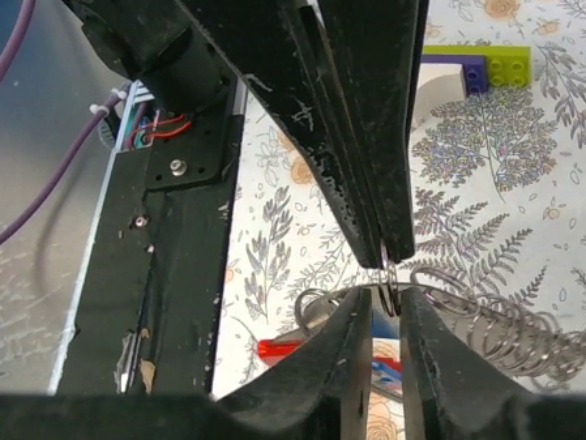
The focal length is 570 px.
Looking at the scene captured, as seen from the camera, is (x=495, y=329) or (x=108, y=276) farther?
(x=108, y=276)

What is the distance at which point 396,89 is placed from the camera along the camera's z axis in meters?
0.109

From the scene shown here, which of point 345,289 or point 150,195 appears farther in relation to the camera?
point 150,195

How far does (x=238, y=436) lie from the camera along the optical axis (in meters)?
0.041

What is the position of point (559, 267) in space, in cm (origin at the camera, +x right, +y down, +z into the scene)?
(17.0, 3.0, 33.9)

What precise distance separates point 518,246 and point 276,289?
17.3cm

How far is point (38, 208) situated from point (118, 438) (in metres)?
0.555

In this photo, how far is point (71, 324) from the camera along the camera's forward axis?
0.464 m

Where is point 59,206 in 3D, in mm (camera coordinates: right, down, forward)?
(-202, -11, 538)

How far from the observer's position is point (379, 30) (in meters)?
0.101

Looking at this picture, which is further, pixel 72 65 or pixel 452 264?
pixel 72 65

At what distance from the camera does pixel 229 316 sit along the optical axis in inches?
16.36

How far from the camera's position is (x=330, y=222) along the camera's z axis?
42.2 cm

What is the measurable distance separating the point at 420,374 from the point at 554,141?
1.144ft

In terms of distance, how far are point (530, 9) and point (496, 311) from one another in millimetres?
269

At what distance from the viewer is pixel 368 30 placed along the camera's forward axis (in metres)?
0.101

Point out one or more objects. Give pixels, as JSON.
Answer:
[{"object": "small wire ring", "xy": [389, 293]}, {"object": "blue tag", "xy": [384, 372]}]

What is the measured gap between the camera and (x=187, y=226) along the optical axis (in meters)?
0.470
